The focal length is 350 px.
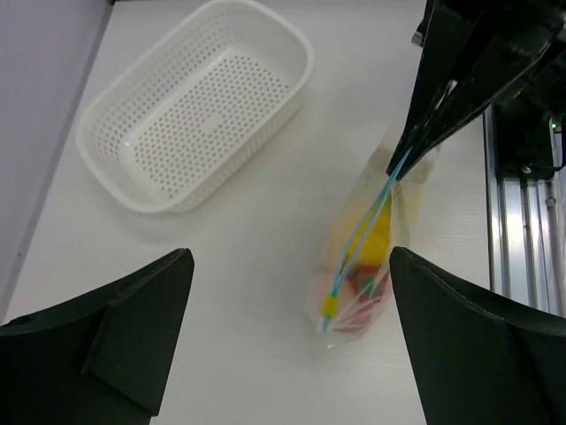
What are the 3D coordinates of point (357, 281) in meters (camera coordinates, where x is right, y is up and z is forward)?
(0.061, -0.059, 0.300)

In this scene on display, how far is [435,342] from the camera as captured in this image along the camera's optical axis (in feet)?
0.327

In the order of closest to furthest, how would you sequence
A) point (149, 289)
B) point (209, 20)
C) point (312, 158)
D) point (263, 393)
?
point (149, 289)
point (263, 393)
point (312, 158)
point (209, 20)

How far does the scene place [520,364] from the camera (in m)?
0.063

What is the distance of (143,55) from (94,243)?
1.009 feet

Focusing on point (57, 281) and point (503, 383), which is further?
point (57, 281)

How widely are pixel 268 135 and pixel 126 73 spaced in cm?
24.3

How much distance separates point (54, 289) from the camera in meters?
0.535

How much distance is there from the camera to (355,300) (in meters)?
0.303

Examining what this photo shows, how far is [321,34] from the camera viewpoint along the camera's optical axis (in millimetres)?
605

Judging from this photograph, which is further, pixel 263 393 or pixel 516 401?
pixel 263 393

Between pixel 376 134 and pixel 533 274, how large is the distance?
283 millimetres

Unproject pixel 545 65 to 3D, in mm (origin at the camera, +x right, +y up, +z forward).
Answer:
(283, 161, 375)

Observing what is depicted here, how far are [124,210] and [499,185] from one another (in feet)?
1.861

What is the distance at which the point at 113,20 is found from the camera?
2.299 ft

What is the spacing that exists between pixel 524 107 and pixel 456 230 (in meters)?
0.182

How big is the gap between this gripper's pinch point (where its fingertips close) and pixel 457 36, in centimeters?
13.3

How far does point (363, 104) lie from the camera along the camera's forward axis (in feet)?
1.800

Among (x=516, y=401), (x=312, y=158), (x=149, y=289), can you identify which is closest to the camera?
(x=516, y=401)

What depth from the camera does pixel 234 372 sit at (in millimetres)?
456

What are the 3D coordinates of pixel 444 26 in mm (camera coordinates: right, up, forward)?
(76, 91, 166)

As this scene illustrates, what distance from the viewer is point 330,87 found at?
568 mm

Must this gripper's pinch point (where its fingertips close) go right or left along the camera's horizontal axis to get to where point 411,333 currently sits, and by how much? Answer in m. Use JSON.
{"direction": "right", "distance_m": 0.042}

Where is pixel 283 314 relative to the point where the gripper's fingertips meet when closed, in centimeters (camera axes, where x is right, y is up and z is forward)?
(-0.7, -11.9, 32.0)

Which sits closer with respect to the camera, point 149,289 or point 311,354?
point 149,289

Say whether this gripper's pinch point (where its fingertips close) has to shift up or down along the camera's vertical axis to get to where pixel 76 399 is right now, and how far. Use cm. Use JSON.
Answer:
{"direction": "down", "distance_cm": 2.0}

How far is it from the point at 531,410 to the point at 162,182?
0.560 meters
